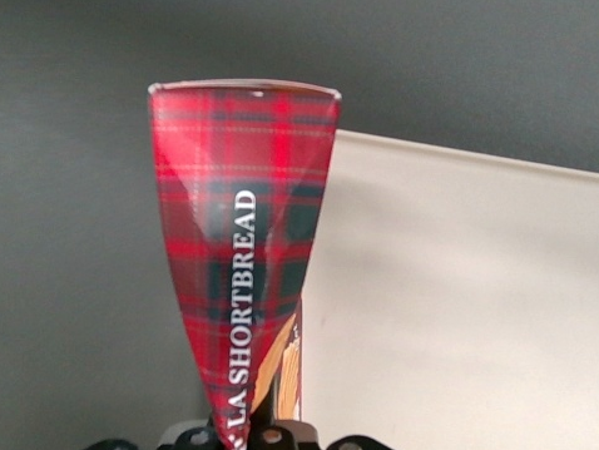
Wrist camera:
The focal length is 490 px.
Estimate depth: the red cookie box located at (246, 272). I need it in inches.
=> 3.8
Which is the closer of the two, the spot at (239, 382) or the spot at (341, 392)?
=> spot at (239, 382)
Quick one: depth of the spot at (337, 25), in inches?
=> 12.7
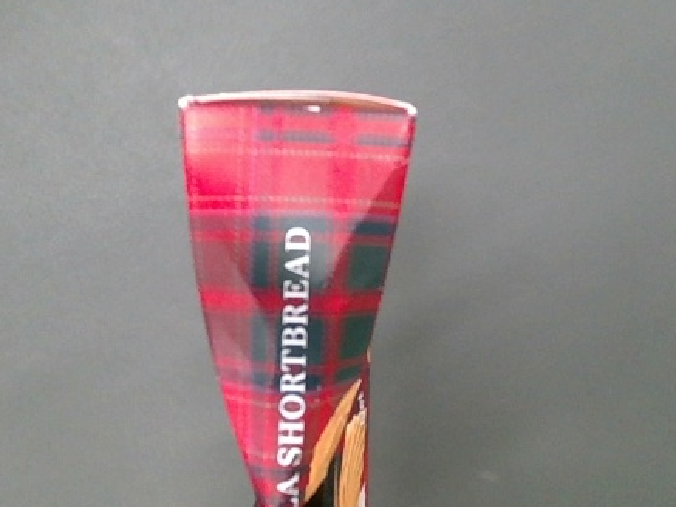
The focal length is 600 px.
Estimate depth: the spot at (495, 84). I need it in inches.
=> 14.9
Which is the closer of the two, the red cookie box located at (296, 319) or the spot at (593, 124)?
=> red cookie box located at (296, 319)
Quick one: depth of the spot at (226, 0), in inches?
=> 14.3
